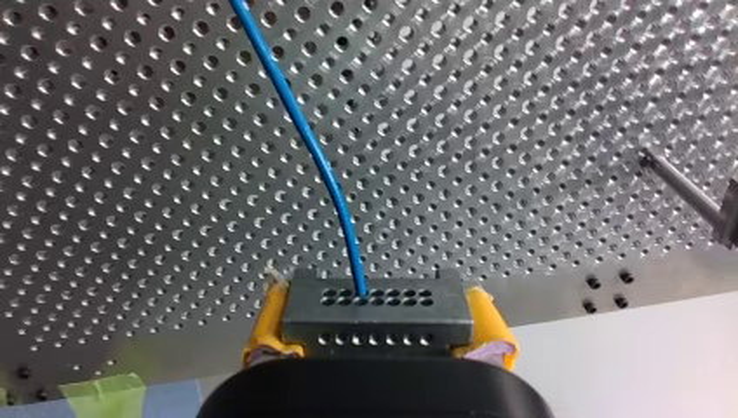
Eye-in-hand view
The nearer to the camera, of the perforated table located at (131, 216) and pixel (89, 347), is the perforated table located at (131, 216).
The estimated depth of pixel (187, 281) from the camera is 41 cm.
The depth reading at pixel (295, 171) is 37 cm.
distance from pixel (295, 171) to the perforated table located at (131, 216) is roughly 12 cm
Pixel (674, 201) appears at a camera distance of 42 cm.
